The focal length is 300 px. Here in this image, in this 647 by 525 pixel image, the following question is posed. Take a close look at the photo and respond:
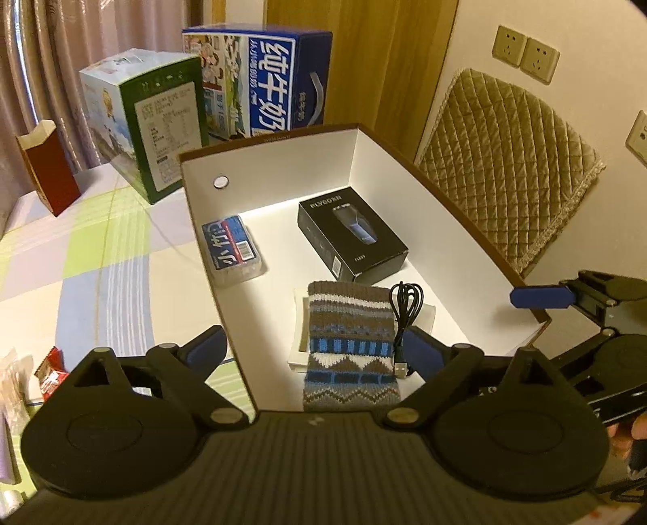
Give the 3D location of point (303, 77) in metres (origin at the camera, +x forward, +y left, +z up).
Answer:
(0.383, 0.019, 0.261)

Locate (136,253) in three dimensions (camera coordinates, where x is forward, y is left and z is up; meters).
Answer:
(0.359, 0.245, 0.006)

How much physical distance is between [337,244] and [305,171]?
5.28 inches

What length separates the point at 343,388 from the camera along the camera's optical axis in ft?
0.793

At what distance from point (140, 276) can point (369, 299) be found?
0.920ft

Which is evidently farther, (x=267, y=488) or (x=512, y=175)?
(x=512, y=175)

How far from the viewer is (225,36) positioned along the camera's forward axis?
37.4 centimetres

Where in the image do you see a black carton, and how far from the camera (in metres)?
(352, 238), 0.343 metres

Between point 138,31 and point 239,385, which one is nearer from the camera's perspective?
point 239,385

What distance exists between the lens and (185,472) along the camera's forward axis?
0.041m

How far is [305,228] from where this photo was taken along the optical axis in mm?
386

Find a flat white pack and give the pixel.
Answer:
(427, 313)

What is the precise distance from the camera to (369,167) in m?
0.405

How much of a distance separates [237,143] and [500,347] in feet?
1.228

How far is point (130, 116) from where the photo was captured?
0.989ft

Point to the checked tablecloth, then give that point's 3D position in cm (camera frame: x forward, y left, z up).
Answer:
(101,259), at (34.5, 30.1, -0.3)

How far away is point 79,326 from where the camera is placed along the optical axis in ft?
0.916

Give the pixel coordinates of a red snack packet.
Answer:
(51, 374)

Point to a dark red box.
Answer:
[47,172]

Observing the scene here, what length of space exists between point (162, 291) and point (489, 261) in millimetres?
363

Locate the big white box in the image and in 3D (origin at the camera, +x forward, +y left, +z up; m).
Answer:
(376, 162), at (0.387, -0.080, 0.128)

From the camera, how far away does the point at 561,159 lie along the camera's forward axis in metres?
0.430
